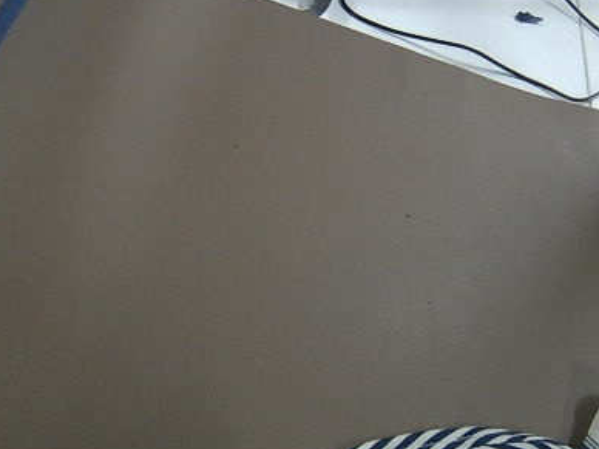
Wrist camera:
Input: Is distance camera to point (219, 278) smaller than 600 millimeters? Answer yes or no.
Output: Yes
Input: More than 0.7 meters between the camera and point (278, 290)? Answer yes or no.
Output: No
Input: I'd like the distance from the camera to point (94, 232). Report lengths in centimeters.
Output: I'd estimate 30.0 centimeters.
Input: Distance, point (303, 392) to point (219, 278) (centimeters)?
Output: I get 6.0 centimeters.
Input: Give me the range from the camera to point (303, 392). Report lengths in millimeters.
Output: Approximately 283 millimeters.
